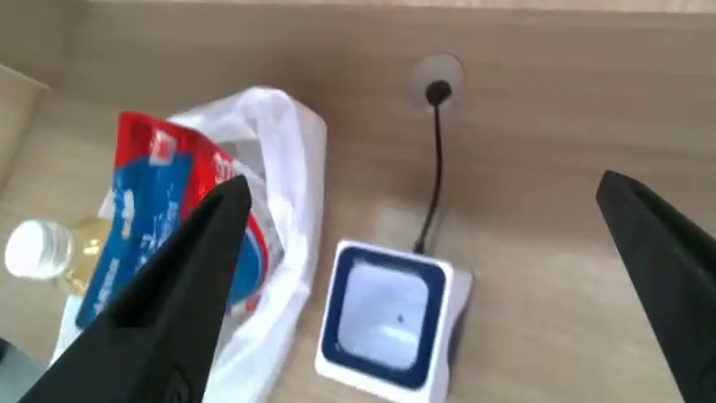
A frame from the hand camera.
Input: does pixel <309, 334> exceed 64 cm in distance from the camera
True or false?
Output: false
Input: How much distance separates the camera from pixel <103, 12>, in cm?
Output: 66.5 cm from the camera.
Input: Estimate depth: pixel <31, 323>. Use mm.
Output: Depth: 534 mm.
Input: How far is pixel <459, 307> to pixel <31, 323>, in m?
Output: I'd say 0.505 m.
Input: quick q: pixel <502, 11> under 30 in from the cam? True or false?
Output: true
